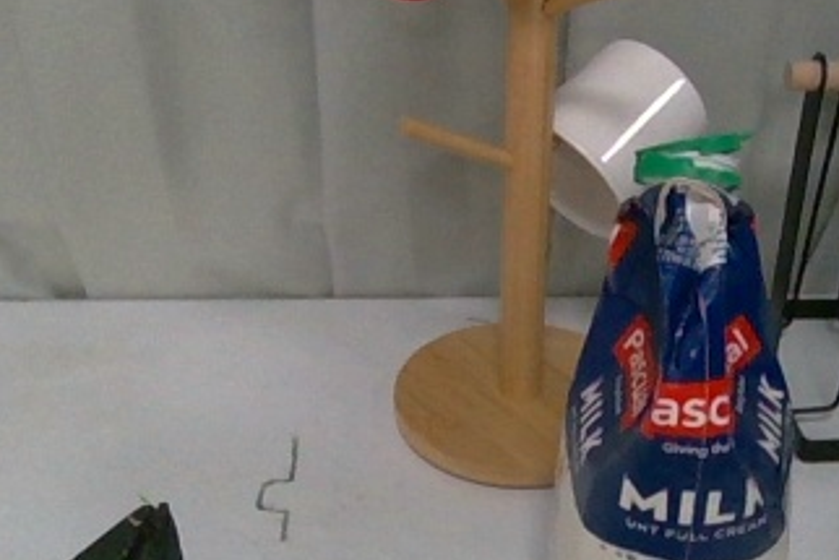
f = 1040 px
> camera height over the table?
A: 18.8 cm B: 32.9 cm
B
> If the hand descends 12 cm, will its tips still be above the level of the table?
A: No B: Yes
B
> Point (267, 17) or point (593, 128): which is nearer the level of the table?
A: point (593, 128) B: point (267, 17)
A
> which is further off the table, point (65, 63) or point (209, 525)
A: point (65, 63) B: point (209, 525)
A
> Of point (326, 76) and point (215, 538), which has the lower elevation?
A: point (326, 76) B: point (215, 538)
B
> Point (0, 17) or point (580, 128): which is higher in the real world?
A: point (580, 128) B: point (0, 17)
B
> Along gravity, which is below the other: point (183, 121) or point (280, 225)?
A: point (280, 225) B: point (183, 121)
A
